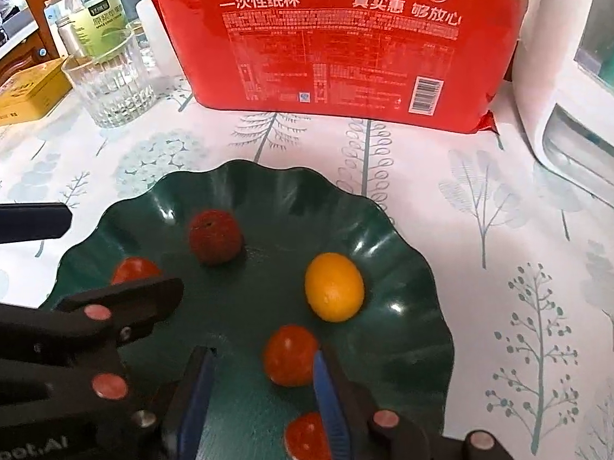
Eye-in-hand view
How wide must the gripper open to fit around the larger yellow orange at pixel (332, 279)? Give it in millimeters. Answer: 30 millimeters
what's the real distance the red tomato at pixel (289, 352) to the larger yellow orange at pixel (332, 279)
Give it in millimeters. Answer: 42 millimeters
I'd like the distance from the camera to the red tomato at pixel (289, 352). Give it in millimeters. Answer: 151 millimeters
